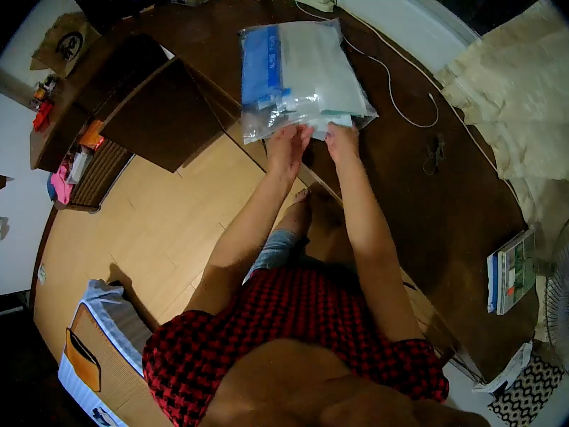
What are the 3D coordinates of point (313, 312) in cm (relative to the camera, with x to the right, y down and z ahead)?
(4.2, 15.0, 30.7)

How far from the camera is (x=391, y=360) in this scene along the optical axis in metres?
0.184

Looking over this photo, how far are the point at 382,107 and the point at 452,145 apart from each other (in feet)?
1.164

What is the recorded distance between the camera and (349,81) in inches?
16.16

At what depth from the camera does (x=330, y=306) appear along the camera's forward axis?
297mm

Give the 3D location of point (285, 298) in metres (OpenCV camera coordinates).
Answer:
(0.001, 0.131, 0.320)

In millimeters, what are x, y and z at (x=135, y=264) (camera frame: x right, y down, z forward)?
(-1004, 331, 1201)

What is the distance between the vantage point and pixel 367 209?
36.9cm

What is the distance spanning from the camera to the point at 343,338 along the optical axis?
9.30 inches

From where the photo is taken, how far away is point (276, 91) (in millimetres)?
426

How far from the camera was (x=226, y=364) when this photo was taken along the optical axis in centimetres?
18.1

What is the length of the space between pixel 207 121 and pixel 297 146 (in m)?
0.734

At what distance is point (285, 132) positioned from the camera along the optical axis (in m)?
0.405

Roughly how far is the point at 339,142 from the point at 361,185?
0.326ft

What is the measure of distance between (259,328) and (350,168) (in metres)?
0.310

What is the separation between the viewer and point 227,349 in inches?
7.87
